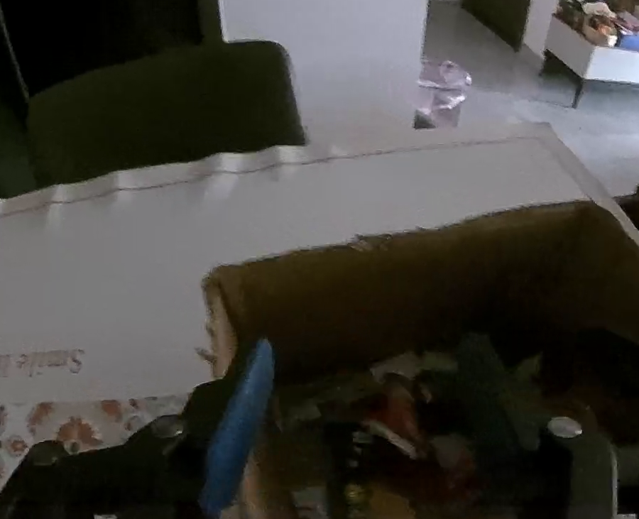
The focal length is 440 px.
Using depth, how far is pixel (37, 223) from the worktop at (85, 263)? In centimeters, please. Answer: around 11.7 centimetres
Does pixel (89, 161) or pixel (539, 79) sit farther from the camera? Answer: pixel (539, 79)
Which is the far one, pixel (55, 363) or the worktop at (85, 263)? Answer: the worktop at (85, 263)
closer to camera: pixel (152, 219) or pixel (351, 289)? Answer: pixel (351, 289)
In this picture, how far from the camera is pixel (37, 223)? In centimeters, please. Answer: around 45.4 centimetres
